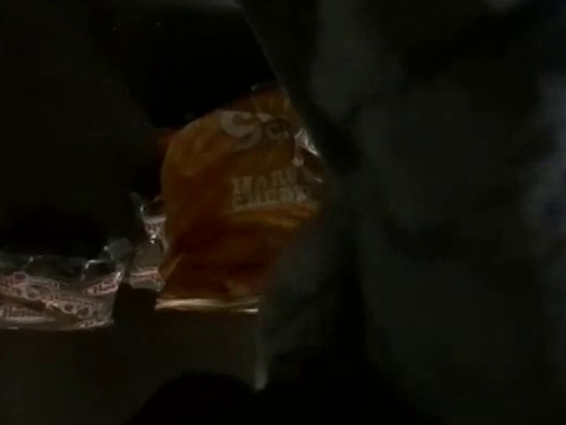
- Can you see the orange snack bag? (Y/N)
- Y
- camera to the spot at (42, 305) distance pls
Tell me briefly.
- I'd say 52.4 cm.
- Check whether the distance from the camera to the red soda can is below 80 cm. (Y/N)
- The camera can't see the red soda can from here.
